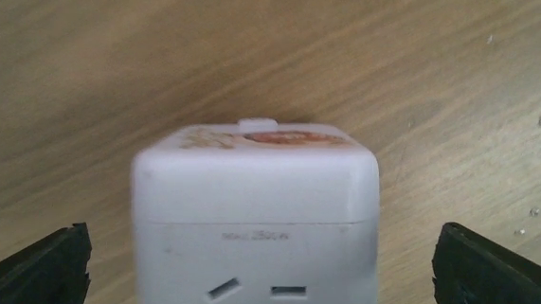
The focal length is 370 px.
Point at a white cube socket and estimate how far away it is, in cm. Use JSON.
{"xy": [254, 216], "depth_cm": 7.8}
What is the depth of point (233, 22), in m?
0.132
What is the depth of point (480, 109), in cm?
13.2
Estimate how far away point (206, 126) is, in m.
0.128
